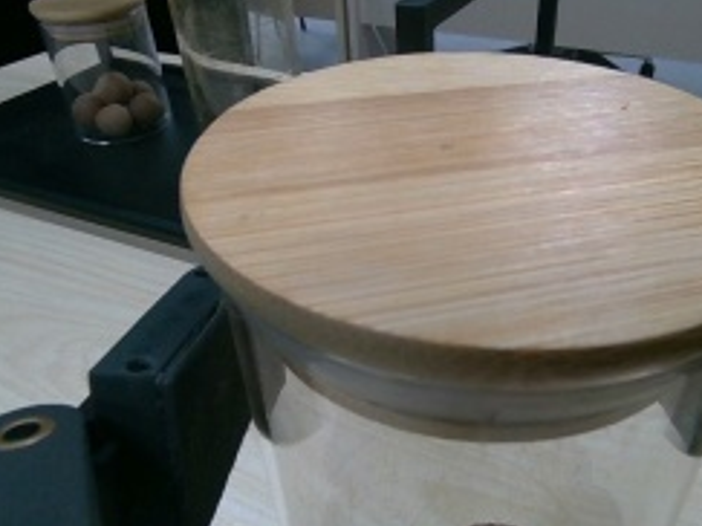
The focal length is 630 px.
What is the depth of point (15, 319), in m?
0.288
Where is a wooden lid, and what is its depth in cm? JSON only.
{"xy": [492, 218], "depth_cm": 5.3}
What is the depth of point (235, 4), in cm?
32.2
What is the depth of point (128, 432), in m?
0.067
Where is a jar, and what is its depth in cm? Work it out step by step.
Pixel: (96, 36)
Edges: (54, 75), (153, 51)
Size in pixels = √((153 - 54)² + (75 - 51)²) = 102 px
Actual size ≈ 6.2 cm
Distance = focal length · actual size / size in pixels = 630 · 6.2 / 102 = 38.3 cm
